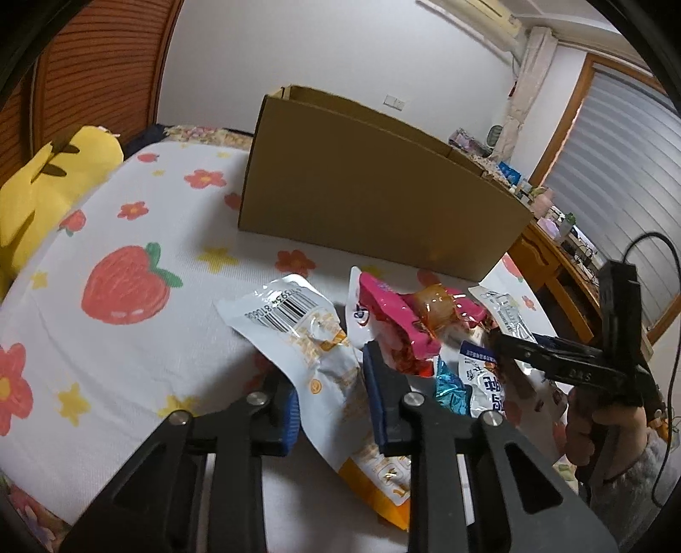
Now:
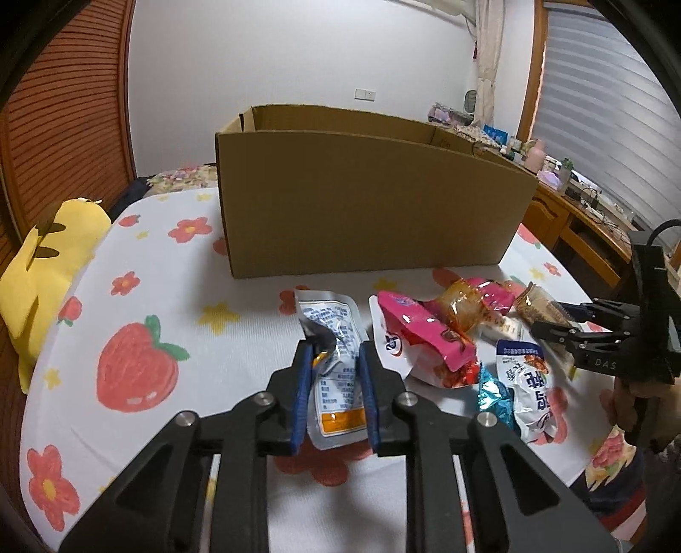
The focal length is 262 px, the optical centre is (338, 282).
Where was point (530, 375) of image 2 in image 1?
[488, 379]
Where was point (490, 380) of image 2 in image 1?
[449, 374]
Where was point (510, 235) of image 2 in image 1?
[494, 260]
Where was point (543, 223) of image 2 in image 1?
[533, 267]
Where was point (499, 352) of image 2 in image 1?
[462, 352]
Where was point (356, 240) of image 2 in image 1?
[357, 223]
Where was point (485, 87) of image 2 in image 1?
[511, 126]
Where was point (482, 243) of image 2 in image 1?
[469, 258]
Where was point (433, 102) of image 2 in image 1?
[457, 127]
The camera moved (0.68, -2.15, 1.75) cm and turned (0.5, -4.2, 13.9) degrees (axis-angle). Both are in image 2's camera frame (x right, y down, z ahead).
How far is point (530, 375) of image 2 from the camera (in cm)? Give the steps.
Match in image 1: (488, 379)
Lens distortion: too large to triangulate
Depth by eye ≈ 14.8 cm
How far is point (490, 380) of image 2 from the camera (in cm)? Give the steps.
Match in image 1: (449, 374)
Lens distortion: too large to triangulate
Depth by eye ≈ 14.4 cm
